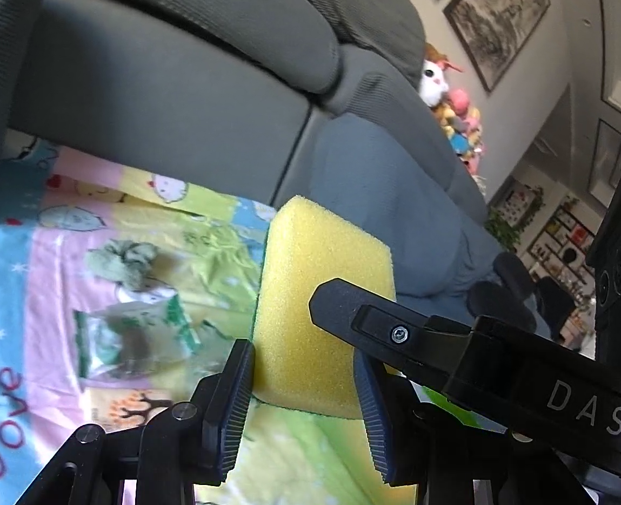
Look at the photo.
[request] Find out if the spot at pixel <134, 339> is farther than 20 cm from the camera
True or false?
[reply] true
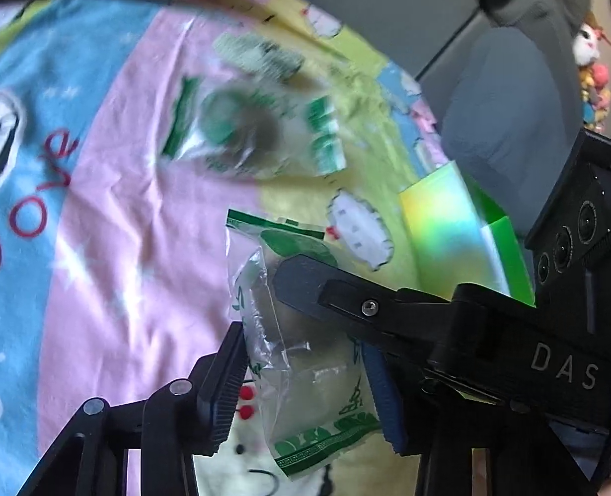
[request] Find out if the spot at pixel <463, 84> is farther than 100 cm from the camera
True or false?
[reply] false
